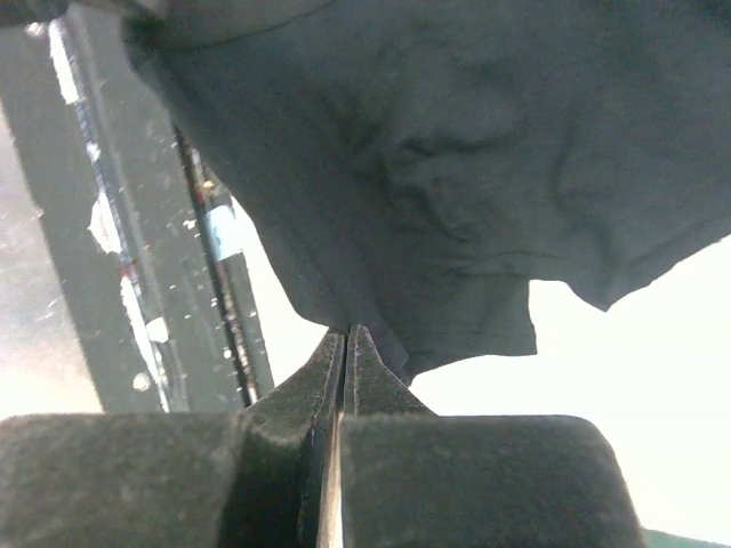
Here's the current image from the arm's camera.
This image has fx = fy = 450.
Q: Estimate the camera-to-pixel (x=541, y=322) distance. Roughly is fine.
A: Approx. 24 centimeters.
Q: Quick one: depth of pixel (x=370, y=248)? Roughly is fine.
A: Approx. 22 centimeters.
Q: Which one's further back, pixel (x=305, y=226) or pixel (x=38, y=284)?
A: Pixel (x=38, y=284).
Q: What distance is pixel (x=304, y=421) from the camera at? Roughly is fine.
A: Approx. 7 centimeters.
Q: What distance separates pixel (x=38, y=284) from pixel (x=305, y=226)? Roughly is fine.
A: Approx. 25 centimeters.
